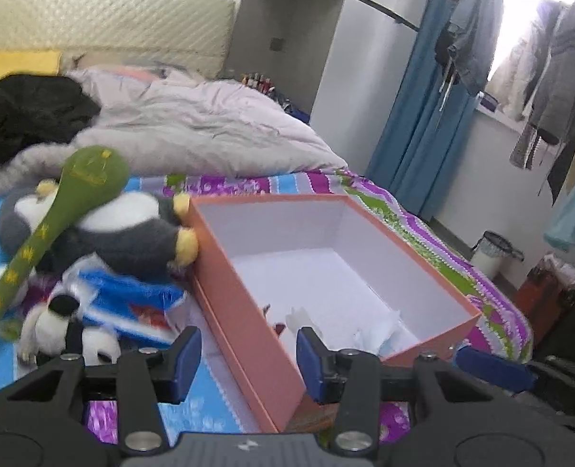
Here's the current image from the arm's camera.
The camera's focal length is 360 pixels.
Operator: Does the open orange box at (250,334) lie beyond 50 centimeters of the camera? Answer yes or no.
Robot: No
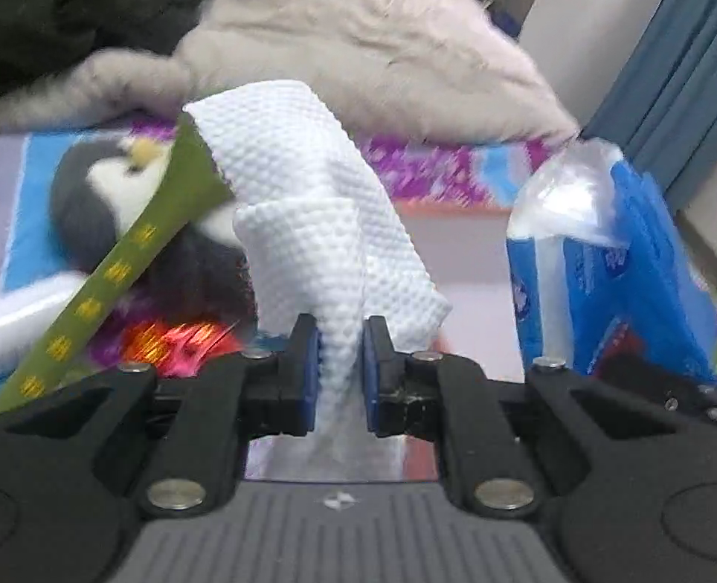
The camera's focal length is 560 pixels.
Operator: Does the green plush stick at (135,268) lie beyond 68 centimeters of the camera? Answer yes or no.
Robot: No
